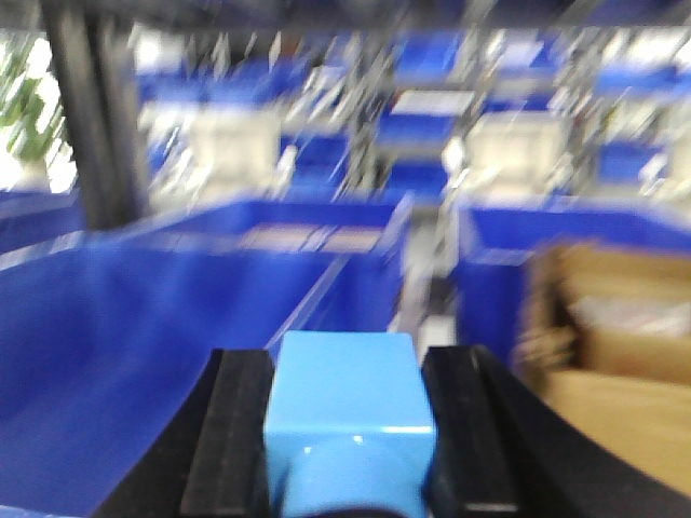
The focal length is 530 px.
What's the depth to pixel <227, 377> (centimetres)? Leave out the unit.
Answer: 10.4
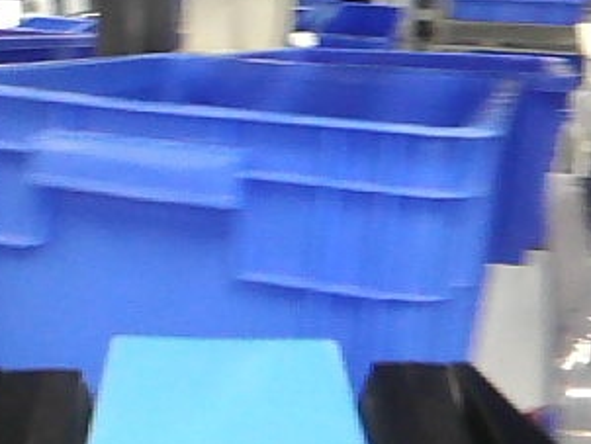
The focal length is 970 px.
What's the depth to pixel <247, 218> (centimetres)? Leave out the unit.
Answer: 44.5
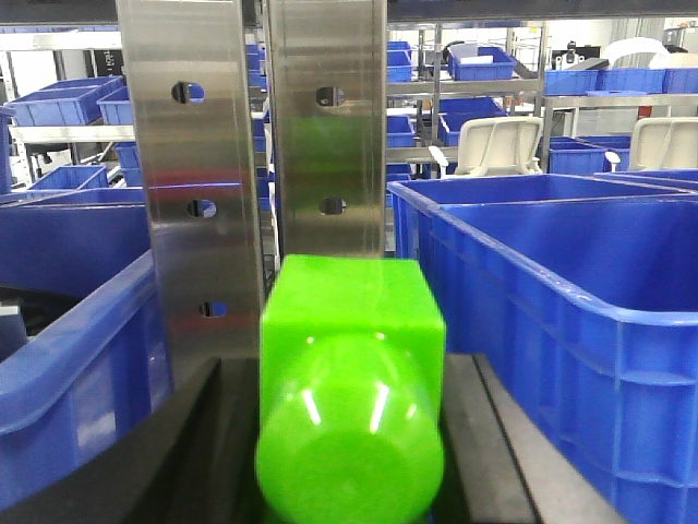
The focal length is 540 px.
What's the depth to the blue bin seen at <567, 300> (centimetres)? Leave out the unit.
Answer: 27.8
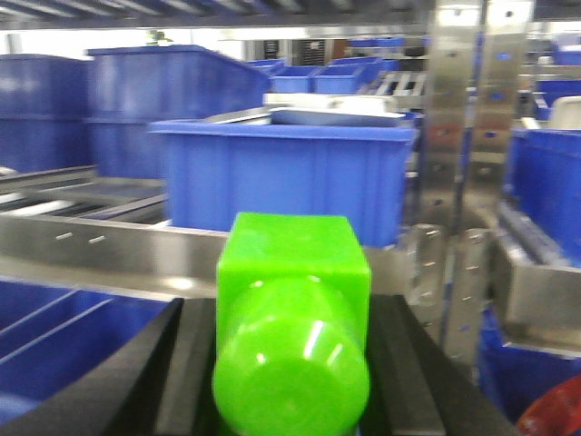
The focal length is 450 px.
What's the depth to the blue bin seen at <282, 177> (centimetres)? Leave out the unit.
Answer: 61.3
